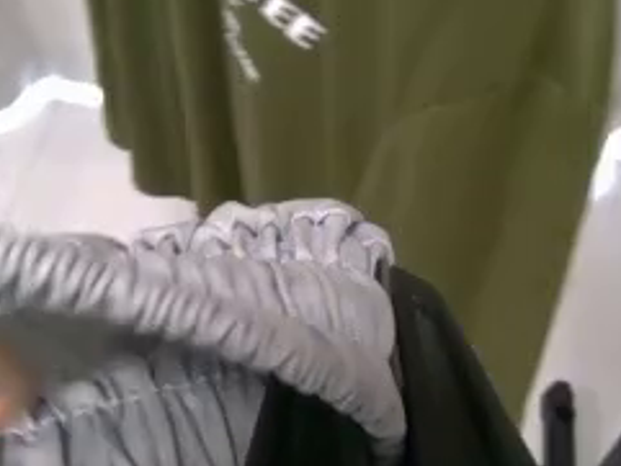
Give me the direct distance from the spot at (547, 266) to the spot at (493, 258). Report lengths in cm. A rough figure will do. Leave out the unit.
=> 2
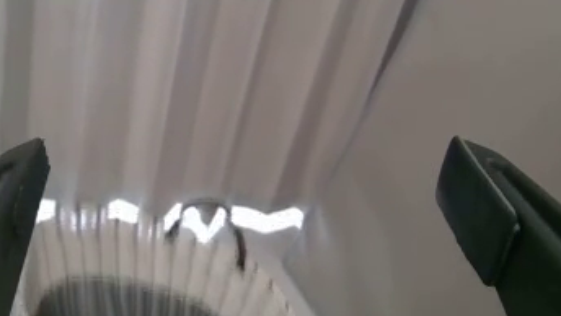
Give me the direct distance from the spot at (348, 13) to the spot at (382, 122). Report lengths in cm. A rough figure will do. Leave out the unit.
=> 36
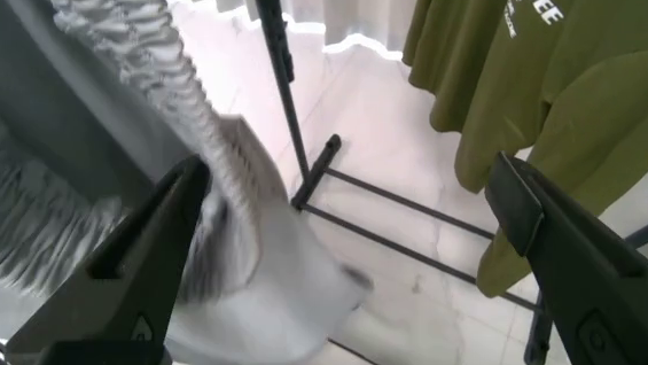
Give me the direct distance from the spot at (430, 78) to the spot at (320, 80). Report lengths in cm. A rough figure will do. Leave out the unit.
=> 75
